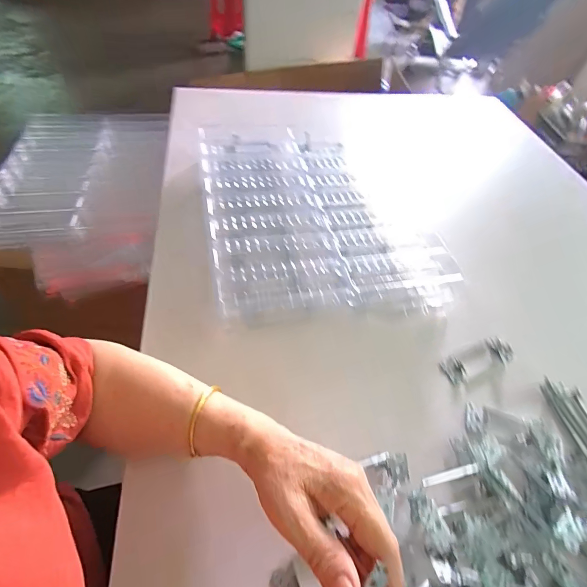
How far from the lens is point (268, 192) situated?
0.586 metres

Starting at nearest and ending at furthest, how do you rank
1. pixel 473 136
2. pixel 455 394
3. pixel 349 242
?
1. pixel 455 394
2. pixel 349 242
3. pixel 473 136

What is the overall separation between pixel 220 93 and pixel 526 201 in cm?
84.4

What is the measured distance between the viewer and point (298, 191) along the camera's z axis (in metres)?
0.592

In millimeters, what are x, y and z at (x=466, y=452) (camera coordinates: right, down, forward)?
(190, 174, 381)

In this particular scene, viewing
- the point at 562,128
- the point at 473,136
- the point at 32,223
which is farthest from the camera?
the point at 562,128

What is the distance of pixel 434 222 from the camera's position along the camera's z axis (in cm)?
107.6

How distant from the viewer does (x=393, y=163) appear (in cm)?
102.3

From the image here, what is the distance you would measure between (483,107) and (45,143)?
106.2 centimetres

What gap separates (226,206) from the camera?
0.557 meters

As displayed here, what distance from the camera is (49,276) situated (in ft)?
2.185

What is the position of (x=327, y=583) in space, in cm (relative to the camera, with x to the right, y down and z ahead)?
(2.1, 18.3, 21.9)

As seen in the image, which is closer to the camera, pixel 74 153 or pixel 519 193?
pixel 74 153

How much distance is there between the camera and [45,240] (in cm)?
63.1

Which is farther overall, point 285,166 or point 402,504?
point 285,166

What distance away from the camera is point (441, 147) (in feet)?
3.253

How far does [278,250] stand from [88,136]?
2.019ft

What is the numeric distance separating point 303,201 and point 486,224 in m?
0.700

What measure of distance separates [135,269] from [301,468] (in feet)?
2.073

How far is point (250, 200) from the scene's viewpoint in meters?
0.565

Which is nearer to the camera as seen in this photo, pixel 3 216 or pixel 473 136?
pixel 3 216

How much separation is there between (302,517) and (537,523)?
270 millimetres

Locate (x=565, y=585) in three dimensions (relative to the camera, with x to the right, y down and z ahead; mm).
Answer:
(234, 252, 299)
